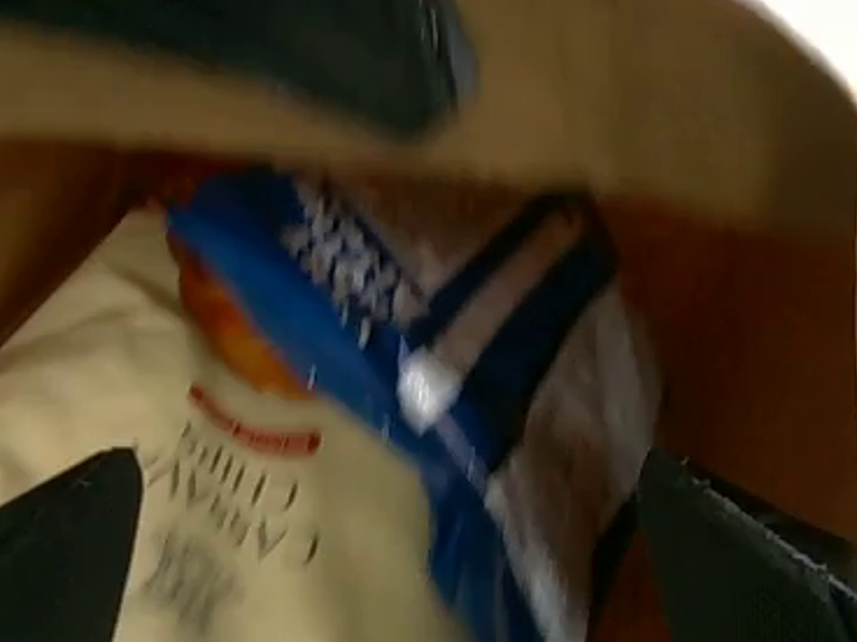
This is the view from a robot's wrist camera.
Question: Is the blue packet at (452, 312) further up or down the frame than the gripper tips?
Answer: In the frame, the blue packet at (452, 312) appears further up.

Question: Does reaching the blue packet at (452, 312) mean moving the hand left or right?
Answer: Pretty sure it's right.

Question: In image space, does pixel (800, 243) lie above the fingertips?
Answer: Yes.

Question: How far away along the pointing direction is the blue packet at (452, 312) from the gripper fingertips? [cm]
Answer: About 7.5 centimetres, forward only.

